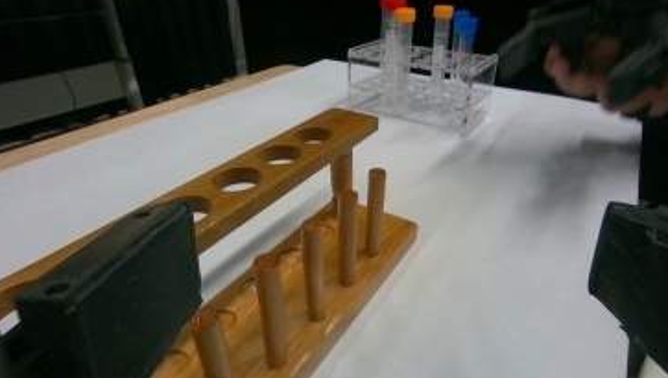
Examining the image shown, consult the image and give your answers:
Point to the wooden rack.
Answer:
[281, 246]

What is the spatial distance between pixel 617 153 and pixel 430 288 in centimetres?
28.7

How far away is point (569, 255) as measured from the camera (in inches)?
10.21

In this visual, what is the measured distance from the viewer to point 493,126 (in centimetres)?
45.5

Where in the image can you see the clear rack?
[427, 65]

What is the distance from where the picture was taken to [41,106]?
158.3 cm

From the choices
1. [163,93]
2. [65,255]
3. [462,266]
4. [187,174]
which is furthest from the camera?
[163,93]

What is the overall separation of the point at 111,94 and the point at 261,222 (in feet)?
5.797

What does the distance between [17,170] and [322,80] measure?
39.7cm

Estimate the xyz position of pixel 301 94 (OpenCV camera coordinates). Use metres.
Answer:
(-0.044, -0.131, 0.565)

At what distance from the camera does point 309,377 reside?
0.189 m

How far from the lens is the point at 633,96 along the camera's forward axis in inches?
9.35

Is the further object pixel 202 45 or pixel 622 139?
pixel 202 45

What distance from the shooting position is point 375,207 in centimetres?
22.3

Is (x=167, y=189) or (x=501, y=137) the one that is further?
(x=501, y=137)

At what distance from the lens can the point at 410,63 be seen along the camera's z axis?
17.76 inches

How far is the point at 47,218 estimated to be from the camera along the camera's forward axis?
0.316 meters

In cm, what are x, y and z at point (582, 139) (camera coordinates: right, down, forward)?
(27.0, -5.4, 42.0)

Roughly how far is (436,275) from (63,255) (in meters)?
0.194
